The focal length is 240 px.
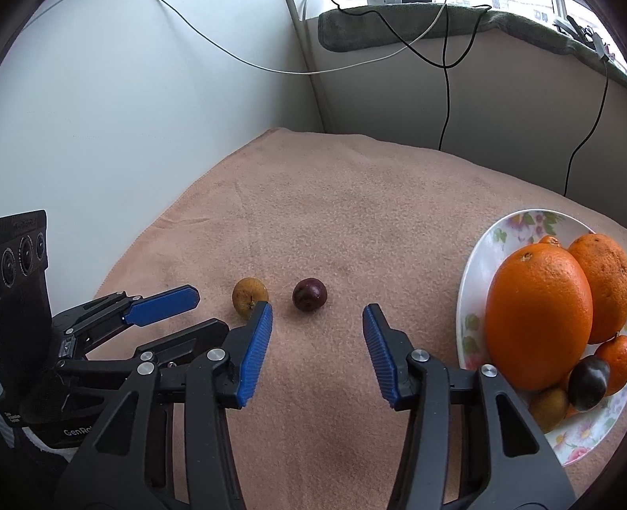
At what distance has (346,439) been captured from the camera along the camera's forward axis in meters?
0.106

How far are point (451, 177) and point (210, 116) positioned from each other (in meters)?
0.326

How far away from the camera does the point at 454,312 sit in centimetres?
13.5

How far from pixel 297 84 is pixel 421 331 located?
465 millimetres

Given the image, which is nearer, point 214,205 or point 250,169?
point 214,205

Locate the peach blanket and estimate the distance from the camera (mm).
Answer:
(352, 203), 221 mm

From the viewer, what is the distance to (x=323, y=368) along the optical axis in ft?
0.451

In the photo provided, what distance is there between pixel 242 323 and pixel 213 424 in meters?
0.125

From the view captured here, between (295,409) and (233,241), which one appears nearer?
(295,409)

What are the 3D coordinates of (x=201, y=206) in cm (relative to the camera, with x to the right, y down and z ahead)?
(-14.5, -6.2, 28.6)

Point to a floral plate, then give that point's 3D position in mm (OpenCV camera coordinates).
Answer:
(471, 270), at (91, 10, 119)

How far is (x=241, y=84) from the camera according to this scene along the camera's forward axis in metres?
0.300

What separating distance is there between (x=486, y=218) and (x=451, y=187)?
0.048 metres

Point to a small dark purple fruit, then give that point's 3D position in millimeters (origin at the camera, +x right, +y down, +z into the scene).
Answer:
(309, 294), at (-2, 26, 158)

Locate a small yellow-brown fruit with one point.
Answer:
(250, 296)

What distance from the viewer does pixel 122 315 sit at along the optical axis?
126 millimetres

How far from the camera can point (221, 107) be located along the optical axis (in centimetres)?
29.6

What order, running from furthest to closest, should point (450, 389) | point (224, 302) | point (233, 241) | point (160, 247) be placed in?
point (160, 247)
point (233, 241)
point (224, 302)
point (450, 389)

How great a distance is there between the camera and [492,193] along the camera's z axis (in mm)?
183

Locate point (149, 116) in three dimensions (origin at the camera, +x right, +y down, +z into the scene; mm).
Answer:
(-209, -173, 216)

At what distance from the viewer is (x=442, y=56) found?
225mm
